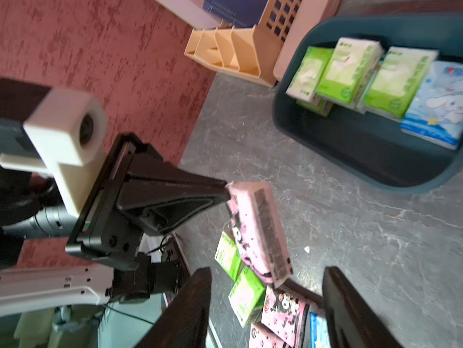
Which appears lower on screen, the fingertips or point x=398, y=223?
the fingertips
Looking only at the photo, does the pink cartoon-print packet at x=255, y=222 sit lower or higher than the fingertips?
higher
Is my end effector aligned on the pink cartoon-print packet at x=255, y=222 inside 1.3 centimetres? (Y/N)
N
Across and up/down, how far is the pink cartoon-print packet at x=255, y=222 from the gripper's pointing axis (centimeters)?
left 0.7 centimetres and down 2.5 centimetres
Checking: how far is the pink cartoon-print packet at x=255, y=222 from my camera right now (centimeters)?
~16.1 centimetres
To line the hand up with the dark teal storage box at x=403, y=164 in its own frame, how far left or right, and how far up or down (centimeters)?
right 16.0 centimetres and down 3.4 centimetres
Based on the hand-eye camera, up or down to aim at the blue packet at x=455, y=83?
up
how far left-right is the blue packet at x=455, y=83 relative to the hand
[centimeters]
right 18.4 centimetres
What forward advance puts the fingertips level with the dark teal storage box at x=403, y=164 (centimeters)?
~16.2 centimetres
